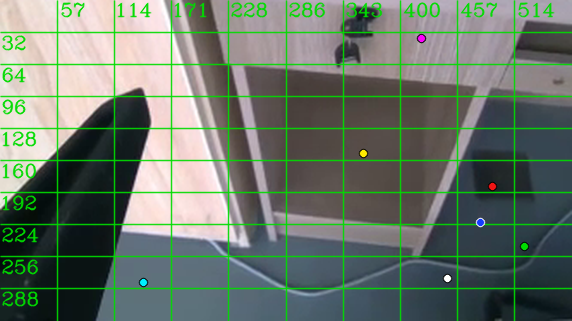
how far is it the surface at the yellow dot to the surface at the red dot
The surface at the red dot lies at a distance from the surface at the yellow dot of about 298mm.
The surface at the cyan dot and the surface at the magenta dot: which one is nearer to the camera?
From the camera's viewpoint, the closer of the surface at the cyan dot and the surface at the magenta dot is the surface at the magenta dot.
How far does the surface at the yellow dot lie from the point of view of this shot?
Relative to the camera, the surface at the yellow dot sits at a depth of 1040mm.
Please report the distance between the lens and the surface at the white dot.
The surface at the white dot has a depth from the camera of 1050mm.
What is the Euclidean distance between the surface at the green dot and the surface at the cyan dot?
The estimated distance from the surface at the cyan dot to the surface at the green dot is 724mm.
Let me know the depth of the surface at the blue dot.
The camera sees the surface at the blue dot at a depth of 1101mm.
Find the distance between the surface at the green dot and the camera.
Along the camera's viewing axis, the surface at the green dot is 1072mm out.
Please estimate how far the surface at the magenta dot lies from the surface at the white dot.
distance from the surface at the magenta dot to the surface at the white dot is roughly 640mm
